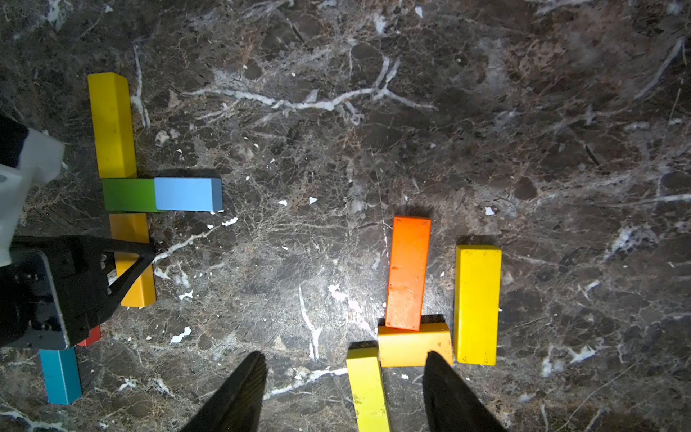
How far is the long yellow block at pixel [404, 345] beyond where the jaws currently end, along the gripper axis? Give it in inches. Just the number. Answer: 3.1
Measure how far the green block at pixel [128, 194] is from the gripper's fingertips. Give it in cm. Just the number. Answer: 26.2
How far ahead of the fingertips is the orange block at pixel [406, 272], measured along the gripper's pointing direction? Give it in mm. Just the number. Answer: 99
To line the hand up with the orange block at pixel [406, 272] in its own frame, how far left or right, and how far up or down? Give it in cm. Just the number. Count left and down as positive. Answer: [-5.2, 3.7]
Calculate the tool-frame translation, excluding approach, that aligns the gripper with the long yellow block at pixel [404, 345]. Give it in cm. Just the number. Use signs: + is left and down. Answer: [-5.2, 9.4]
